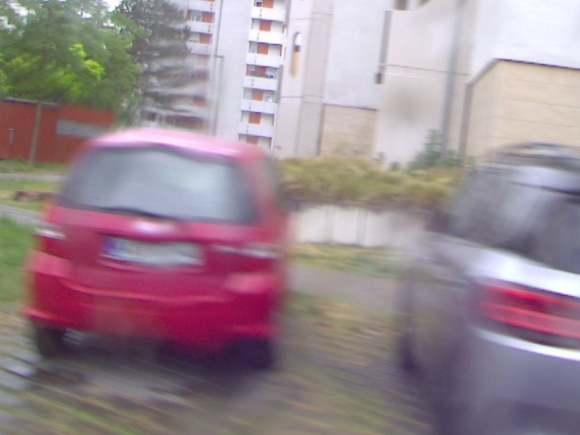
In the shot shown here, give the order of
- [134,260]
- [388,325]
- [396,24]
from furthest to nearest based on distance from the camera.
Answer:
[396,24], [388,325], [134,260]

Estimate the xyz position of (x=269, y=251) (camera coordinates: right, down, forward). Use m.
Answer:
(-0.12, 0.20, 5.17)

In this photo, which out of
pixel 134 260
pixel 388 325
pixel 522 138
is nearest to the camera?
pixel 134 260

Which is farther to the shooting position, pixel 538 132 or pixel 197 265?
pixel 538 132

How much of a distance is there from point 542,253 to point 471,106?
13.7m

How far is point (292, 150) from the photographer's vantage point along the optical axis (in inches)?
1103

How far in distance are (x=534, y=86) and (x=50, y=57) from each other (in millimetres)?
18385

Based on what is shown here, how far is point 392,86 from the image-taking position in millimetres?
16611

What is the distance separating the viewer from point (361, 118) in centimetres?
2648

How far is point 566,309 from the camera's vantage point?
278 centimetres

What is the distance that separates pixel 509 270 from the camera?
302cm

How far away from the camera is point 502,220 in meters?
3.62

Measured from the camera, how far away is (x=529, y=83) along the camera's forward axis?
1259 centimetres

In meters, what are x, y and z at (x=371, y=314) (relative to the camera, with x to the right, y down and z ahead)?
(0.79, 0.88, 7.70)

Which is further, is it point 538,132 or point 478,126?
point 478,126

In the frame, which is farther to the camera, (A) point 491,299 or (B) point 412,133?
(B) point 412,133

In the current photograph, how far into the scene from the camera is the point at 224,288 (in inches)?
199

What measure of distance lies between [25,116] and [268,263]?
1092 inches

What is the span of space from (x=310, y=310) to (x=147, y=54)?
68.6 m

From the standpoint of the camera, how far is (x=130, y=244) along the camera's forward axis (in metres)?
5.02

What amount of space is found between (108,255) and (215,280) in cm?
66

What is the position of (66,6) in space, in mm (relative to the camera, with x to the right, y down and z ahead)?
(-6636, -6085, 24580)

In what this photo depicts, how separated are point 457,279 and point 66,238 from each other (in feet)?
8.58
